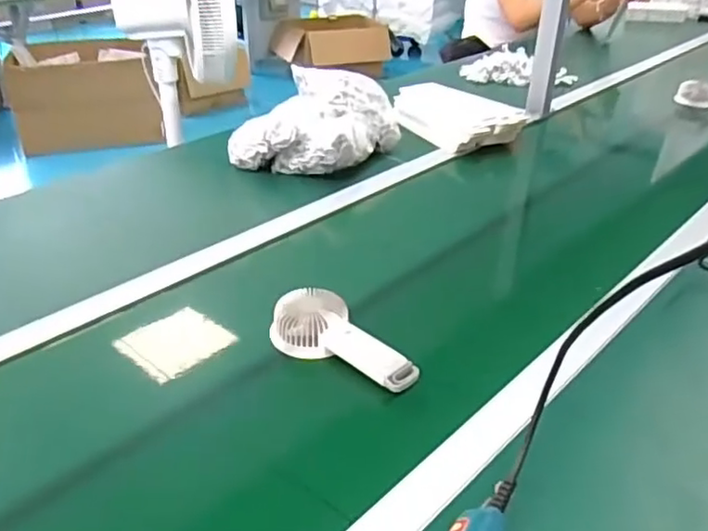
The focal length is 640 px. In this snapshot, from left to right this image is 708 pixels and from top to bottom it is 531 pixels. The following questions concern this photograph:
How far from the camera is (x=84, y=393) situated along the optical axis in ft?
5.401

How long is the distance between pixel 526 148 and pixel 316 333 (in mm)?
834

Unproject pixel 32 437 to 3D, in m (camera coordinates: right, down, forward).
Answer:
(-0.756, 0.405, 1.486)

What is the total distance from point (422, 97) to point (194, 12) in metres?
0.460

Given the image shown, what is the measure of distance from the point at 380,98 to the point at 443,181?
0.184 m

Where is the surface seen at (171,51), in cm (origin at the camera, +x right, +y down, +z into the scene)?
(-36.9, -43.2, 129.1)

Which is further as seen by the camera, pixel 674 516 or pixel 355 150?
pixel 355 150

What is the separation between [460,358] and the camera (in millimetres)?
1489

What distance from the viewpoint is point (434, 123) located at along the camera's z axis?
3.908 feet

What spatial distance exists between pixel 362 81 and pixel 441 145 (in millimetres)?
181

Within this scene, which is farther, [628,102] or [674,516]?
[628,102]

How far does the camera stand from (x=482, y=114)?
3.866ft

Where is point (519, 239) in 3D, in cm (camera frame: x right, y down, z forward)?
(37.0, -6.0, 146.3)

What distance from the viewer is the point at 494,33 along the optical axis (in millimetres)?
1998

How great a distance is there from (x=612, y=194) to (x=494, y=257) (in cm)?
45.8

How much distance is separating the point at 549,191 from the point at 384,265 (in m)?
0.771

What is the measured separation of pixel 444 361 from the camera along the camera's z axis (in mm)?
1488

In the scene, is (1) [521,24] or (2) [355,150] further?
(1) [521,24]

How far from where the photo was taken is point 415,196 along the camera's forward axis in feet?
3.727

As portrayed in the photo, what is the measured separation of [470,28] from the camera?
2.072 meters

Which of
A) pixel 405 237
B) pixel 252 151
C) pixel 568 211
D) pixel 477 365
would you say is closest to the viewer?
pixel 252 151

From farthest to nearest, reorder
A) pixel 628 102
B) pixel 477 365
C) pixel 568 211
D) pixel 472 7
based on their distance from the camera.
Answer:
pixel 628 102
pixel 472 7
pixel 568 211
pixel 477 365

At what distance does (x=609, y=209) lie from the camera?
166.1cm
